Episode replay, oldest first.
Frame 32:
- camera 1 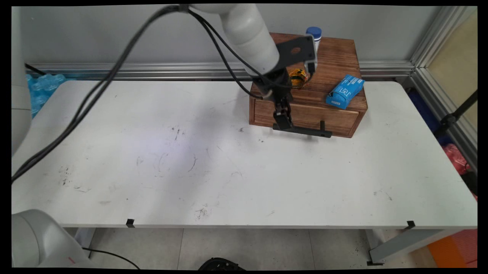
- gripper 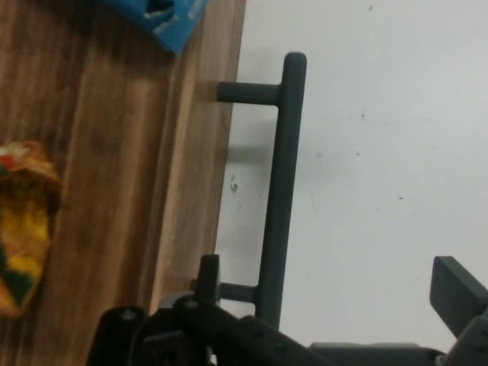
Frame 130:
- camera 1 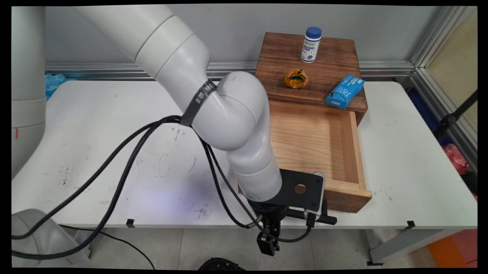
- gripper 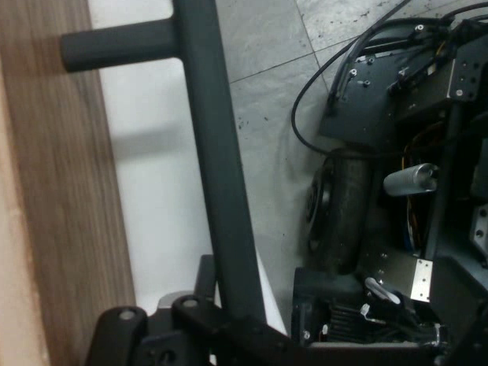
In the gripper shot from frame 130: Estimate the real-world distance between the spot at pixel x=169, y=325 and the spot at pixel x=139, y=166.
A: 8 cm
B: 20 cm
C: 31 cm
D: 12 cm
D
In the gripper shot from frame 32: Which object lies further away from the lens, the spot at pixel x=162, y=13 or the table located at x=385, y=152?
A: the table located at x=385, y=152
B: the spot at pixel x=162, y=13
A
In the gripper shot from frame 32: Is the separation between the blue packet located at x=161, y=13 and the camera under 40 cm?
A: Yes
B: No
A
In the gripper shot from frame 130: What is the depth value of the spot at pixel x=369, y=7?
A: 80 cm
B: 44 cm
A
